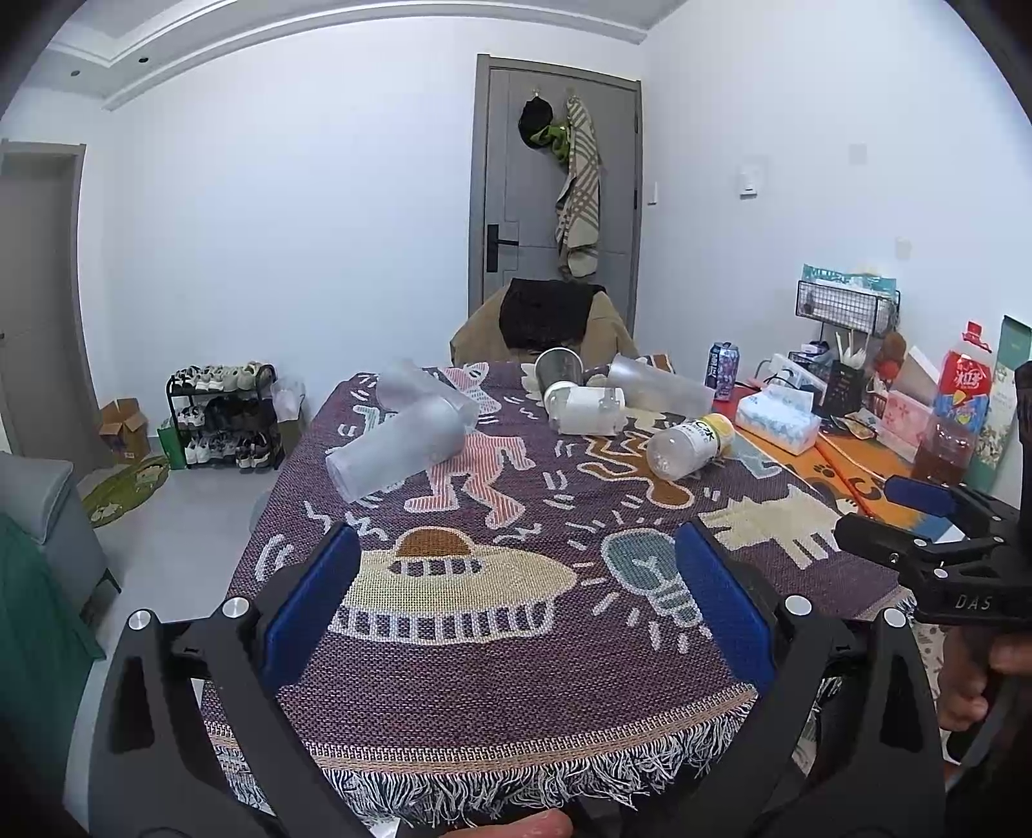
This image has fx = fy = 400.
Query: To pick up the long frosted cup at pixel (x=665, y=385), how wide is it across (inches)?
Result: Somewhere near 3.0 in.
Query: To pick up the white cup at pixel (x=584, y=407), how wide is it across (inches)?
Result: Somewhere near 2.7 in.
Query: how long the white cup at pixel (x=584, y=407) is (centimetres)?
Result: It measures roughly 11.9 cm.
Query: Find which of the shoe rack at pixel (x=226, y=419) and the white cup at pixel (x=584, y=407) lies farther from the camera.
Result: It's the shoe rack.
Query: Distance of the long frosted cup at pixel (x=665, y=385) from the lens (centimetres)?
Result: The camera is 65.6 cm from the long frosted cup at pixel (x=665, y=385).
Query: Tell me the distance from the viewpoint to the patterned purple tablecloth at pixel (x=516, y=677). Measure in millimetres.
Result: About 226 mm from the camera.
